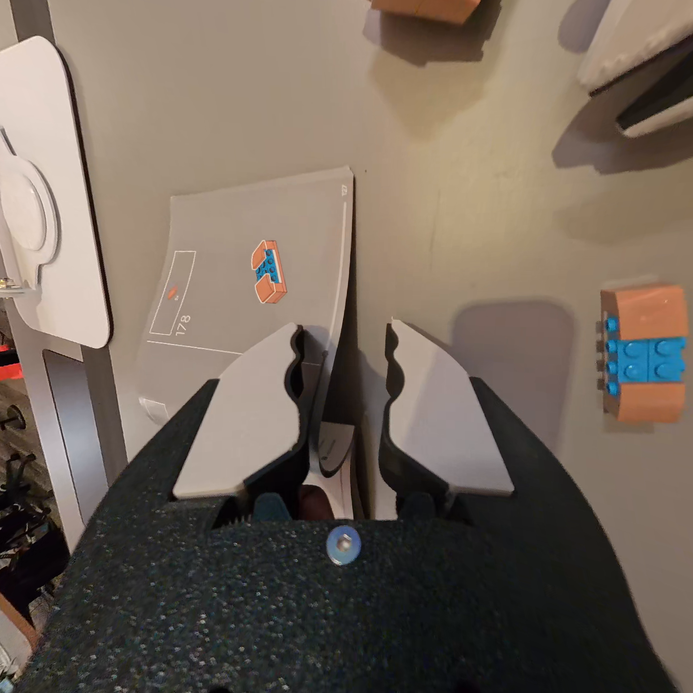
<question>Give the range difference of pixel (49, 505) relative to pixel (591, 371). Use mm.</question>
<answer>2766</answer>
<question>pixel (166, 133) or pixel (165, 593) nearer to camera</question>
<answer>pixel (165, 593)</answer>
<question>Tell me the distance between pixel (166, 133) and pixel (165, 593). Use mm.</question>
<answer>234</answer>
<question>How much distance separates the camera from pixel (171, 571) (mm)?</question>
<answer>47</answer>
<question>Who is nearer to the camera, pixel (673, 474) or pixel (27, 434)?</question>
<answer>pixel (673, 474)</answer>
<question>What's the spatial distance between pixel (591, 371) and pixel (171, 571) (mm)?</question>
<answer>151</answer>
